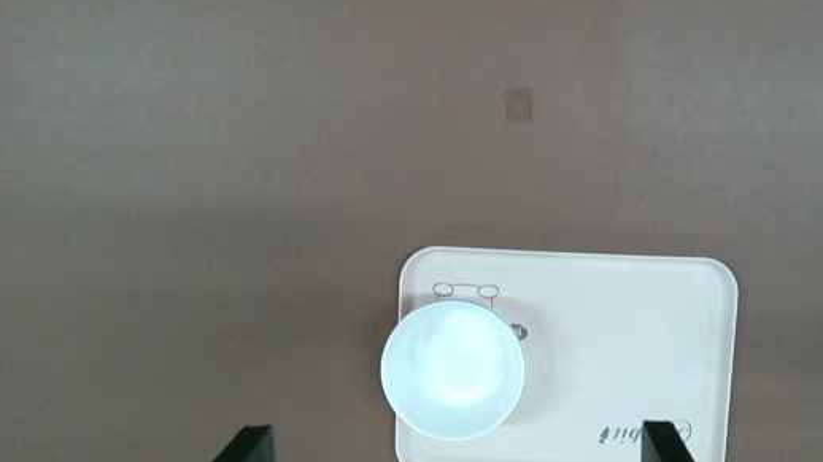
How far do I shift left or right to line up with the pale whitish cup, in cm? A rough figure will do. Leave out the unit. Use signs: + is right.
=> -3
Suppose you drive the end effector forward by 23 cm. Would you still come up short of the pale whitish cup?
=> yes
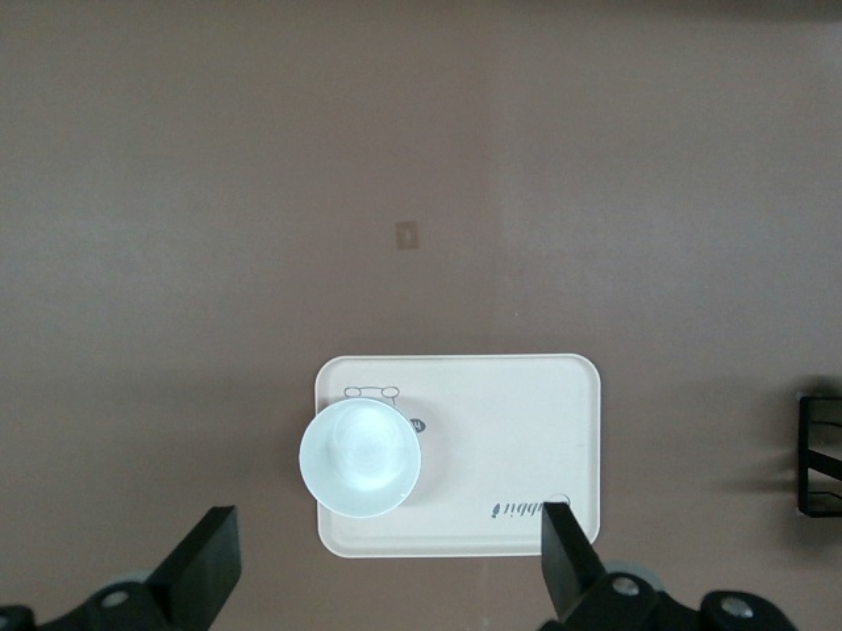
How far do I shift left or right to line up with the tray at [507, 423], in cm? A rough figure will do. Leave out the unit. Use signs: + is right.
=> 10
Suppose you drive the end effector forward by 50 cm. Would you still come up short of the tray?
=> no
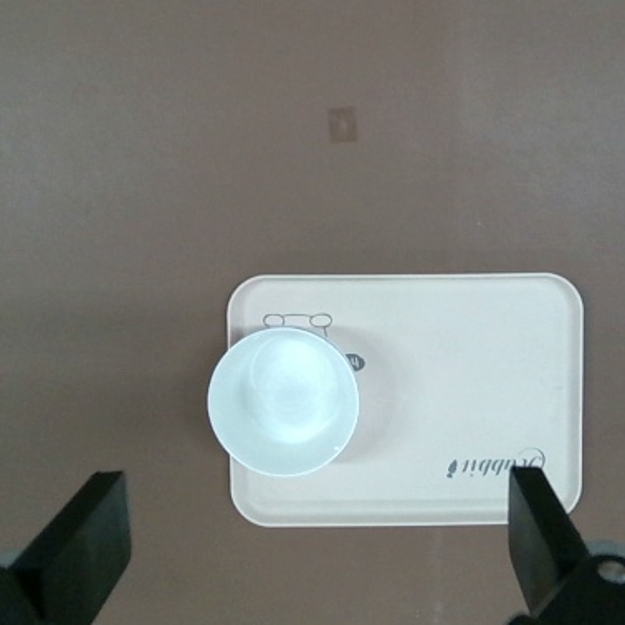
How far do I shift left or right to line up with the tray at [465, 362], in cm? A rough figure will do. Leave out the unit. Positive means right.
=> 10
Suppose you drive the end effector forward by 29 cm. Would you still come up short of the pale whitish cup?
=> yes
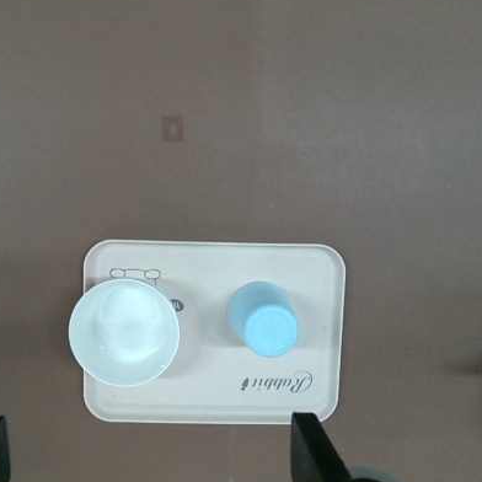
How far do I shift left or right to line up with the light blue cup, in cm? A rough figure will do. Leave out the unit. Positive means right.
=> 9
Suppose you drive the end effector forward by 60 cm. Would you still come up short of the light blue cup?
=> no
